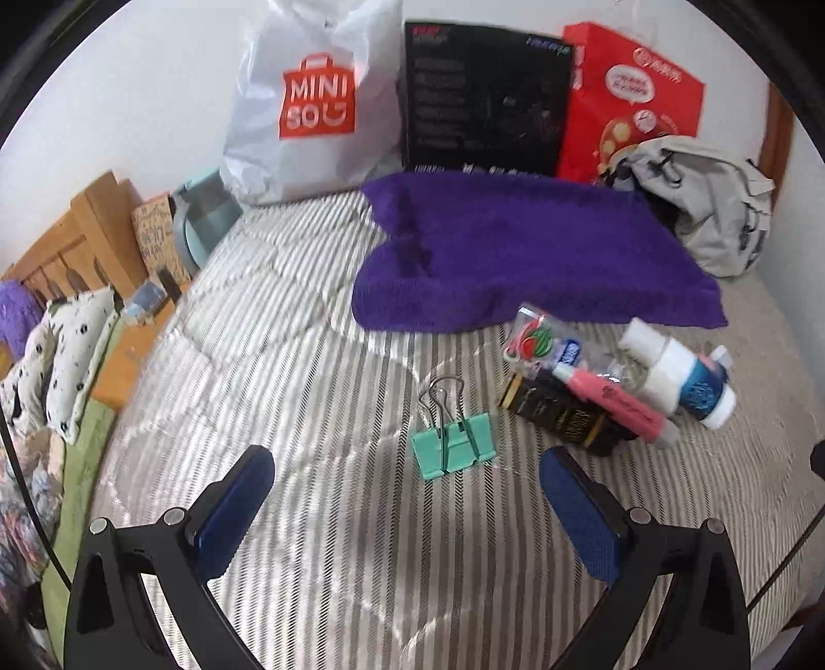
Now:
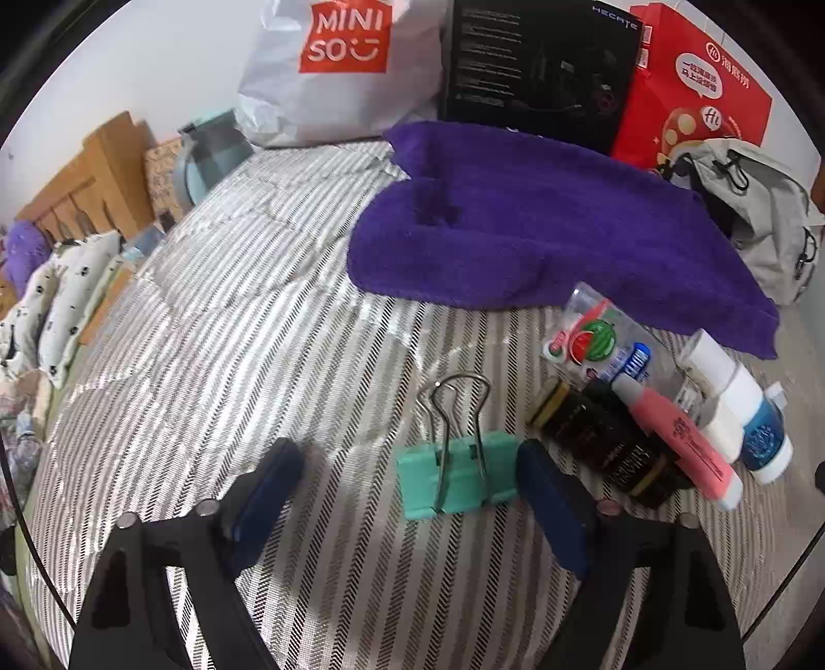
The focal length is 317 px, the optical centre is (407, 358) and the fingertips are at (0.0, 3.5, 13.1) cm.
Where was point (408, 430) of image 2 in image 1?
[416, 422]
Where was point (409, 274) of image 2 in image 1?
[399, 314]
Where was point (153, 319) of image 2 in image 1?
[196, 367]
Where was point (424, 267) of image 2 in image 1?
[409, 308]
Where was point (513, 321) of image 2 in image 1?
[480, 337]
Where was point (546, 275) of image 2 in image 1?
[496, 303]
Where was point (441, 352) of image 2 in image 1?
[430, 366]
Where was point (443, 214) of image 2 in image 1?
[419, 260]
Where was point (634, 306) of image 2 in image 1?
[573, 310]
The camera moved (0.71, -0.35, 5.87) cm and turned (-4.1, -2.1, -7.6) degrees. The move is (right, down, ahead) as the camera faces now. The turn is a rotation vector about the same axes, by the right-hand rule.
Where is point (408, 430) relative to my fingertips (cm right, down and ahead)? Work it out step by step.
Same point in image 1: (416, 422)
Lens distortion: small
With the camera's turn undone = (416, 422) rotated by (4.1, 2.1, 7.6) degrees = (420, 400)
Shift in y = 400 - 430 = -30 px
Pixels from centre = 400 - 358 = 42 px
Depth = (focal length · move down - pixels from centre · move ahead) / shift = (317 · (-0.35) - 42 · 5.87) / (-30) = (-110.95 - 246.54) / (-30) = -357.49 / (-30) = 11.9 cm
Right of the camera = (x - centre x) · depth / focal length = (408 - 407) · 11.9 / 317 = 0.0 cm
Down from the camera = (y - centre y) · depth / focal length = (430 - 358) · 11.9 / 317 = 2.7 cm
From the fingertips = (right, down, depth) - fingertips = (0.0, 2.7, 11.9) - (0.0, 3.5, 13.1) = (0.0, -0.8, -1.2) cm
Is that point where the fingertips would close? yes
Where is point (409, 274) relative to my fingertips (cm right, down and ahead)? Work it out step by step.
Same point in image 1: (399, 314)
Lens distortion: too large to triangulate
Depth ≈ 15.0 cm
Right of the camera = (x - centre x) · depth / focal length = (409 - 407) · 15.0 / 317 = 0.1 cm
Down from the camera = (y - centre y) · depth / focal length = (274 - 358) · 15.0 / 317 = -4.0 cm
From the fingertips = (right, down, depth) - fingertips = (0.1, -4.0, 15.0) - (0.0, 3.5, 13.1) = (0.1, -7.5, 1.9) cm
Is that point where the fingertips would close? no
